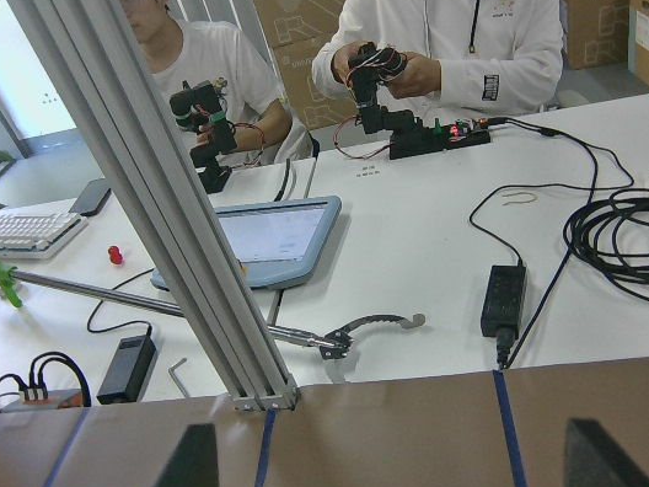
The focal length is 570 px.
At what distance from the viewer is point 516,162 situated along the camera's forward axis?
0.999m

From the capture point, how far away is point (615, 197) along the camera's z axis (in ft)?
2.777

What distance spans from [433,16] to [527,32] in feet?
0.737

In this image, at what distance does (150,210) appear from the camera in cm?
46.6

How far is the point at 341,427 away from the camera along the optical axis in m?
0.579

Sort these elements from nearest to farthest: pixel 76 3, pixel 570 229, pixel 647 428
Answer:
pixel 76 3 → pixel 647 428 → pixel 570 229

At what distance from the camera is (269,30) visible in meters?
2.781

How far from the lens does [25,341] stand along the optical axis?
97.2cm

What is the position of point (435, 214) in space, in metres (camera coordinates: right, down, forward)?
(0.185, -0.048, 0.945)

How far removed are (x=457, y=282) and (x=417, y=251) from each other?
100 millimetres

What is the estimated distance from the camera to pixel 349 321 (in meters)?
0.802

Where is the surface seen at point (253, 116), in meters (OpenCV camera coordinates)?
(-0.196, -0.353, 1.585)

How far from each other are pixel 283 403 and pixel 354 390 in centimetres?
7.6

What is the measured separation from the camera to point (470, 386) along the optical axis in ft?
1.879

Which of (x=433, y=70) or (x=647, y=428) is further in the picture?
(x=433, y=70)

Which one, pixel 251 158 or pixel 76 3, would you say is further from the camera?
pixel 251 158

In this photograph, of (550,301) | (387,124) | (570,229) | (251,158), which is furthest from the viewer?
(251,158)

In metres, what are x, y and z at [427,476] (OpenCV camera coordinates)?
(0.092, 0.208, 0.514)

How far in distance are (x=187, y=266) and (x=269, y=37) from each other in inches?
99.71

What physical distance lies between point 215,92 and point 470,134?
513mm

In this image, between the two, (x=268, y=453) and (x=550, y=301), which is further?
(x=550, y=301)

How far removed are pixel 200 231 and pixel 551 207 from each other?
60.9 cm

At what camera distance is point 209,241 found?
48.3 centimetres
